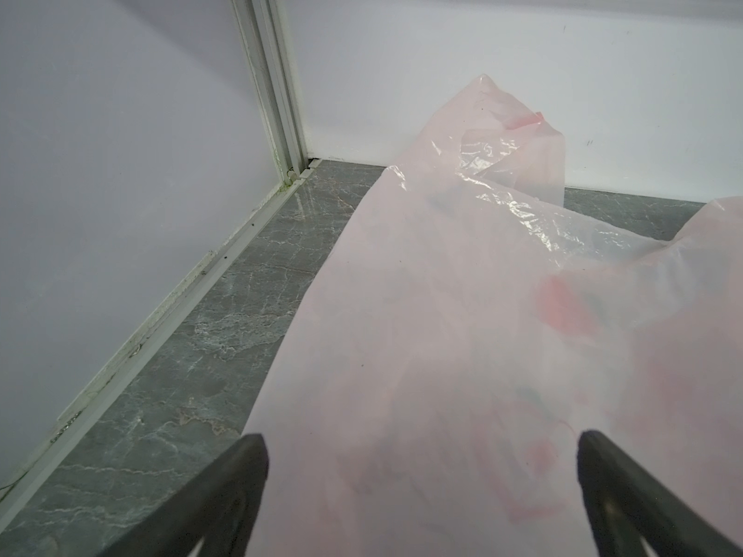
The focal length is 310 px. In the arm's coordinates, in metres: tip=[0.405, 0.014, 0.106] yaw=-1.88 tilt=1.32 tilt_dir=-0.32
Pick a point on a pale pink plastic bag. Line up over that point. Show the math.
Pale pink plastic bag: pixel (498, 326)
Where the gripper would land: (408, 531)
Gap right in the picture ≈ 0.071 m
Gap up in the picture ≈ 0.123 m
Picture right, in the arm's axes = (cos(yaw), sin(yaw)) = (cos(-1.88), sin(-1.88)) = (-0.304, -0.953)
Picture up, in the arm's axes = (-sin(yaw), cos(yaw)) = (0.953, -0.304)
Move = gap right × picture right + gap up × picture up = 0.071 × (-0.304, -0.953) + 0.123 × (0.953, -0.304) = (0.096, -0.105) m
Goal = tip + move = (0.405, 0.014) + (0.096, -0.105) = (0.501, -0.091) m
Distance to move = √(0.096² + (-0.105)²) = 0.142 m
Lined up before the move (within 0.02 m)? 0.142 ≥ 0.02, so no
